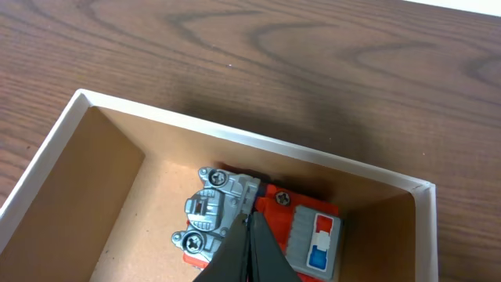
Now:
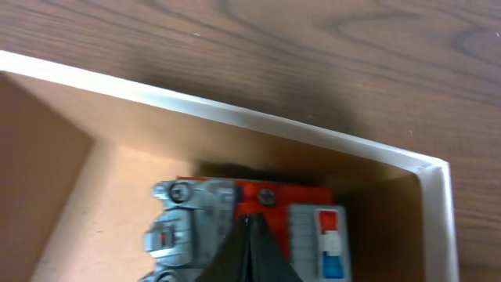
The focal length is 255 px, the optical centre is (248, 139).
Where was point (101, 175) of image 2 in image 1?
[150, 183]
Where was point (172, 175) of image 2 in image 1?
hidden
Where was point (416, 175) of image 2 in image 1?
[411, 193]
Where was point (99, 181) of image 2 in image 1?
[149, 189]
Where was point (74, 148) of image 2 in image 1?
[132, 161]
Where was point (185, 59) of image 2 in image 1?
[220, 87]
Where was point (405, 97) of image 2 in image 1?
[419, 121]
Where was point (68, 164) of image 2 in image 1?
[127, 174]
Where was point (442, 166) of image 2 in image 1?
[430, 187]
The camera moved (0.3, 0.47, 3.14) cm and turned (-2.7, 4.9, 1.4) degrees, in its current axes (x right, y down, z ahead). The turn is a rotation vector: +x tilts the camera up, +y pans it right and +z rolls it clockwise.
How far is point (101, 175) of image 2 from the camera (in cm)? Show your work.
Same point in image 1: (150, 183)
Lens distortion: small
Without the rotation = (150, 183) rotated by (2.7, -4.9, -1.4) degrees = (126, 175)
Shift in x = 126 - 101 = 25 px
Pixels from centre = 126 - 248 = -122 px
Depth = (focal length · move right - pixels from centre · move ahead) / shift = (255 · 0.3 - (-122) · 3.14) / 25 = (76.5 - (-383.08)) / 25 = 459.58 / 25 = 18.4 cm
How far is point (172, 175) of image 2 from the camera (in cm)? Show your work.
Same point in image 1: hidden, so can't triangulate
Estimated depth ≈ 18.1 cm
